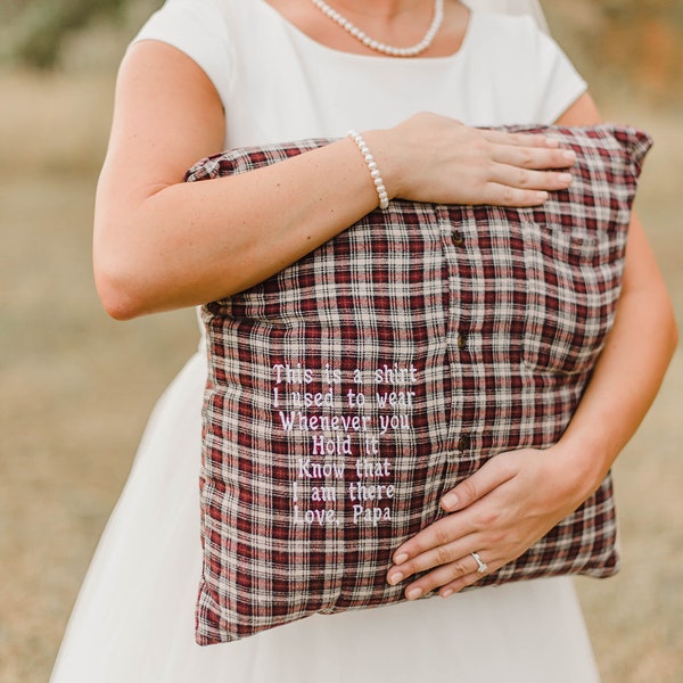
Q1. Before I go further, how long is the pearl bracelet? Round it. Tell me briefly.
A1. Around 0.07 metres, longest side.

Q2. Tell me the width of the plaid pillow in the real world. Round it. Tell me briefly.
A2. roughly 0.48 metres

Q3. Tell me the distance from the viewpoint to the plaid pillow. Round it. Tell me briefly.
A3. Its depth is about 1.18 metres.

